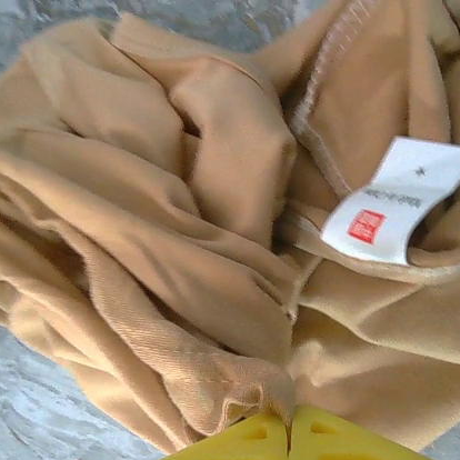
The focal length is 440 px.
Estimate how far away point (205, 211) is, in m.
0.122
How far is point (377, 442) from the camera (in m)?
0.075
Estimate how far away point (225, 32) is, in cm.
18.5
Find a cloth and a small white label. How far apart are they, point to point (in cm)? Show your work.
Cloth: at (149, 222), depth ≈ 11.0 cm
Small white label: at (399, 200), depth ≈ 10.4 cm
Gap across the image ≈ 6.2 cm
Depth gap = 11.0 - 10.4 = 0.6 cm
Total distance = √(gap across the image² + depth gap²) = √(6.2² + 0.6²) = 6.2 cm
